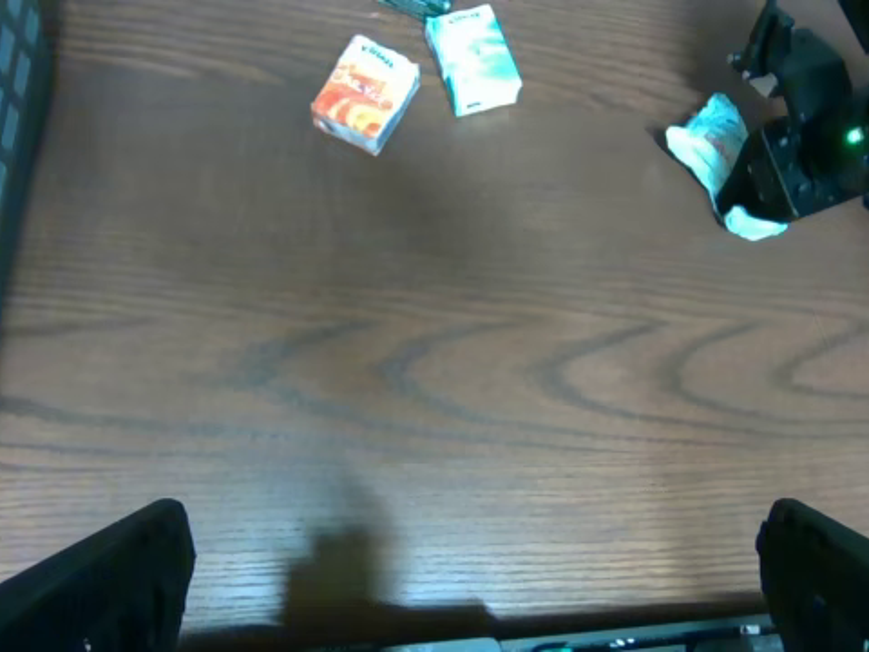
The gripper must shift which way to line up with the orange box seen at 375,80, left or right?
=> Left
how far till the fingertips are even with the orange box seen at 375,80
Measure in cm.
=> Roughly 38.5 cm
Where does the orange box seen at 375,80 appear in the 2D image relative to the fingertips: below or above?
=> Above
